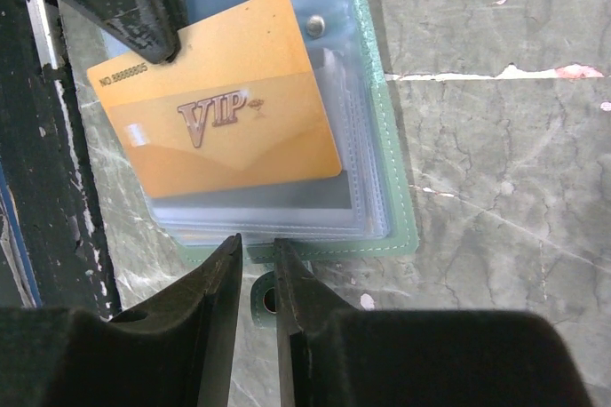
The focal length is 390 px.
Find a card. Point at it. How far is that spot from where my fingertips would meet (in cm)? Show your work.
Where the fingertips would meet: at (256, 245), depth ≈ 14.9 cm
Card: at (218, 118), depth ≈ 12.4 cm
Forward = object depth - fingertip depth = 12.4 - 14.9 = -2.5 cm
Right of the fingertips ≈ -1.1 cm
Down from the fingertips ≈ -4.4 cm
Distance = √(forward² + right² + down²) = √((-2.5)² + (-1.1)² + (-4.4)²) = 5.2 cm
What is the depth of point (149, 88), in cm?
12.7
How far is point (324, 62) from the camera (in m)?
0.118
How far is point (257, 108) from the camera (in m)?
0.118
